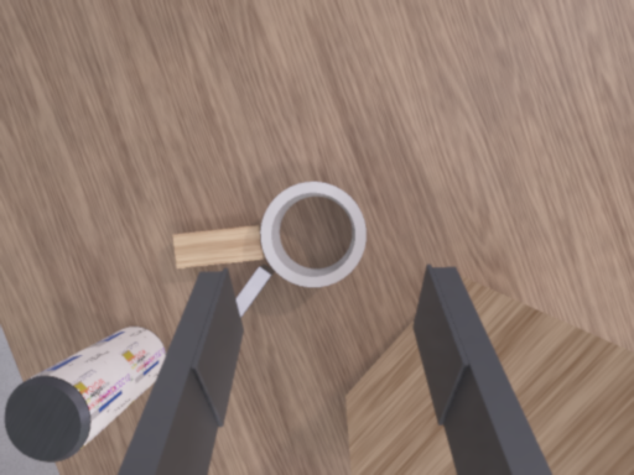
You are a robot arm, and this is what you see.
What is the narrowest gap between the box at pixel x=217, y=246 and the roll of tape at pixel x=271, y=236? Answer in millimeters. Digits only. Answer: 5
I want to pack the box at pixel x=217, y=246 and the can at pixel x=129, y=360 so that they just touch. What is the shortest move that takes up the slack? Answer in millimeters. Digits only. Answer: 82
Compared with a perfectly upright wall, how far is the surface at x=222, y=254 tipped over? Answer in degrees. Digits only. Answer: 90
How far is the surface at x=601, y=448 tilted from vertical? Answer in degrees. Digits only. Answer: 0
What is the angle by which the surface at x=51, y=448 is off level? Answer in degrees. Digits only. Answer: 0
